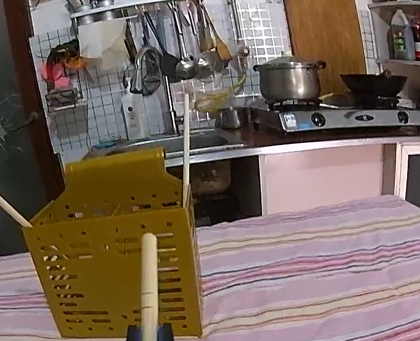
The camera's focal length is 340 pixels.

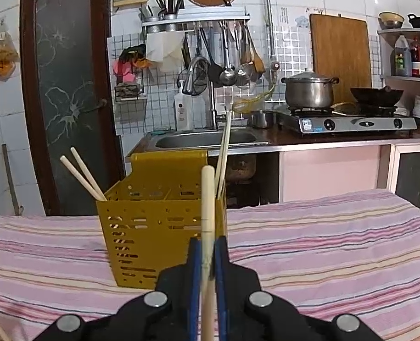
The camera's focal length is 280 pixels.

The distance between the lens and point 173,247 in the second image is 32.2 cm.
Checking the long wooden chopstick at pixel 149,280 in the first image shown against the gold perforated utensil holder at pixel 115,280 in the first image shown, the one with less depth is the long wooden chopstick.
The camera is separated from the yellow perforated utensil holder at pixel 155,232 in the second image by 31.8 cm.
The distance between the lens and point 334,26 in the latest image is 148.3 cm.
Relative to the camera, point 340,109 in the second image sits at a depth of 141.2 cm.
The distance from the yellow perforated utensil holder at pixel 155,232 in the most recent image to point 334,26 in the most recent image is 173.7 cm.
